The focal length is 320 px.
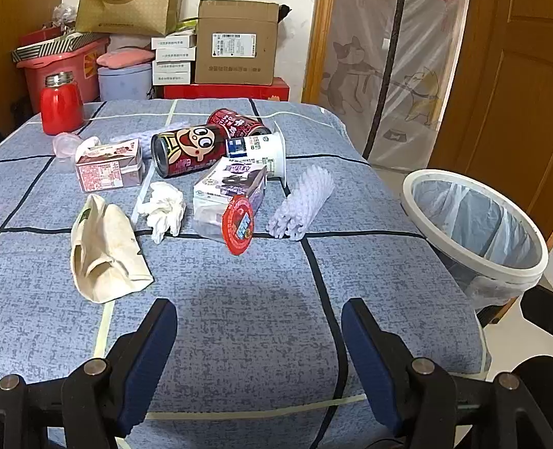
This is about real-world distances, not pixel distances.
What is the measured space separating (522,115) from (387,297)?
1050 mm

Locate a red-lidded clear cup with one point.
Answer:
(238, 223)

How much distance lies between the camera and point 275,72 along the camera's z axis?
1.04 meters

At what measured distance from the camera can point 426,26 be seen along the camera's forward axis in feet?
3.86

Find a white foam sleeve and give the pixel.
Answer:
(302, 202)

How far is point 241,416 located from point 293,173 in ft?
0.93

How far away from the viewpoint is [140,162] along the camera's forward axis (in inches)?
12.58

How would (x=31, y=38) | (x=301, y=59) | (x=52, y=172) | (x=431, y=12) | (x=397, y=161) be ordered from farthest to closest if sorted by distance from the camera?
(x=397, y=161) > (x=431, y=12) > (x=301, y=59) > (x=31, y=38) > (x=52, y=172)

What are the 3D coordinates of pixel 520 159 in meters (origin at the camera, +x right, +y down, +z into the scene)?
(0.831, -0.215, 0.816)

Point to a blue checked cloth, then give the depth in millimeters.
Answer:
[224,313], 208 millimeters

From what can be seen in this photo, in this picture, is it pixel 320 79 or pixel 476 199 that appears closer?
pixel 476 199

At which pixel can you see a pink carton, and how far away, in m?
(109, 172), 0.301 m

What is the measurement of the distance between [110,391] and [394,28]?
5.215 ft

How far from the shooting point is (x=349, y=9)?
113.1 centimetres

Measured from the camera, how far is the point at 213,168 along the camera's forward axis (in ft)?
0.99

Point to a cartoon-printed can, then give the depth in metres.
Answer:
(191, 152), 0.335 metres

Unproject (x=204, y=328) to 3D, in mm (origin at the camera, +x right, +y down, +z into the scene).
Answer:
(-47, 69, 196)

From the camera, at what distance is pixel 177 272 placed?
0.23 m

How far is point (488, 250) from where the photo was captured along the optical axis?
1.471 ft

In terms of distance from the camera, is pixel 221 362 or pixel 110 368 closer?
pixel 110 368

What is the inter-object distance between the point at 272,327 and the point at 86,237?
5.63 inches

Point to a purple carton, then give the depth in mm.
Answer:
(230,180), 290 mm

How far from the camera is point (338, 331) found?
0.680 feet
